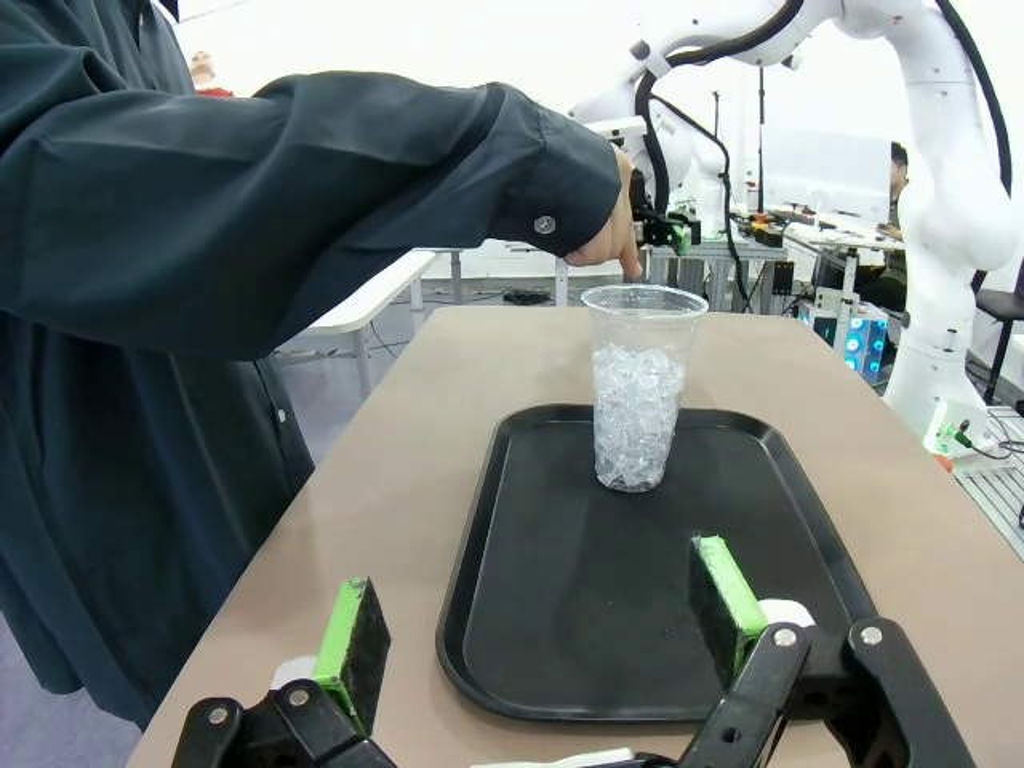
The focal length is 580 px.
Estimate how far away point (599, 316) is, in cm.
39.2
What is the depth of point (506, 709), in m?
0.260
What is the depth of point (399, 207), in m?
0.280
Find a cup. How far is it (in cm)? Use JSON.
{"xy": [640, 391], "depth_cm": 40.1}
